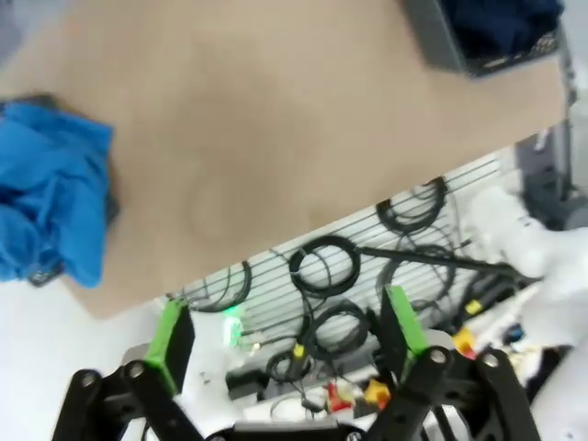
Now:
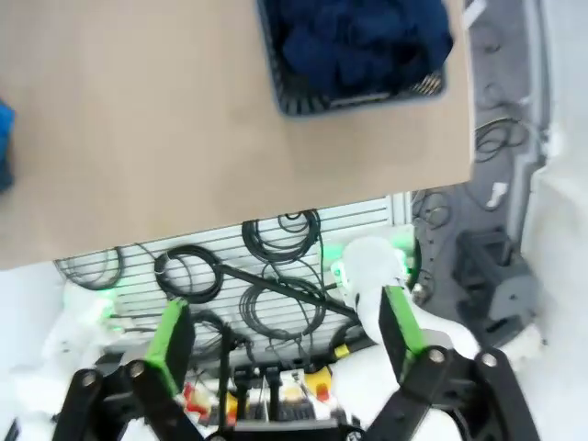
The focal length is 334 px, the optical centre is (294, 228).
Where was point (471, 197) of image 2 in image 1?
[523, 143]
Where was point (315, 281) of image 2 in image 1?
[446, 243]
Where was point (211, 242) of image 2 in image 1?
[346, 228]
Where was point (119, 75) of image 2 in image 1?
[258, 60]
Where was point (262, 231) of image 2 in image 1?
[396, 205]
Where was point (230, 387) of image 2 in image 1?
[372, 374]
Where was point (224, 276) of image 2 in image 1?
[361, 259]
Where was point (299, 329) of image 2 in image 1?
[434, 294]
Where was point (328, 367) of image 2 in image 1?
[464, 325]
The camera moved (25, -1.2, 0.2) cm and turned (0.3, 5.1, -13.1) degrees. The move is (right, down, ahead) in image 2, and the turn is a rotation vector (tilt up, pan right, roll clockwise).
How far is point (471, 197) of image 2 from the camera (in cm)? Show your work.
Match in image 1: (523, 143)
Lens distortion: too large to triangulate
Depth ~ 157.3 cm
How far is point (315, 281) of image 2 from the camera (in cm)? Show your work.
Match in image 1: (446, 243)
Lens distortion: too large to triangulate
Depth ~ 84.6 cm
